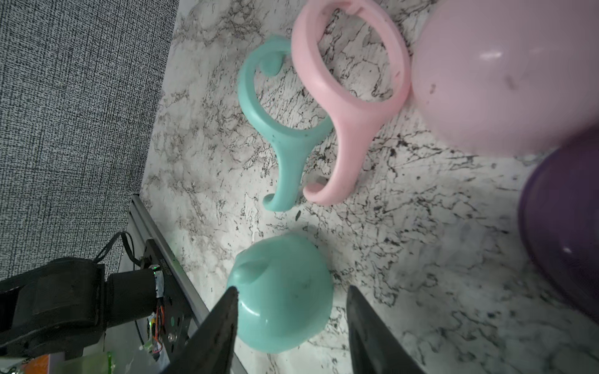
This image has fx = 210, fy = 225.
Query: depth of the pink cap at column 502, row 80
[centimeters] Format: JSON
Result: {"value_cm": 6.4}
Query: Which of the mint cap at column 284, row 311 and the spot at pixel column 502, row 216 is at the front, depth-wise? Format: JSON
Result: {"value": "spot at pixel column 502, row 216"}
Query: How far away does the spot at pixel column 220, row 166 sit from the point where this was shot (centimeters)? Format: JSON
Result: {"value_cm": 25.8}
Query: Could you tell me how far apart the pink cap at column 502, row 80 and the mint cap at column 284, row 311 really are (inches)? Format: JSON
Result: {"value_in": 5.0}
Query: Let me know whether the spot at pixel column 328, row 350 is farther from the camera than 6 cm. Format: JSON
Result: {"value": true}
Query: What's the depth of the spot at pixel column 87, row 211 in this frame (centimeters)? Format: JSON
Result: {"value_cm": 49.1}
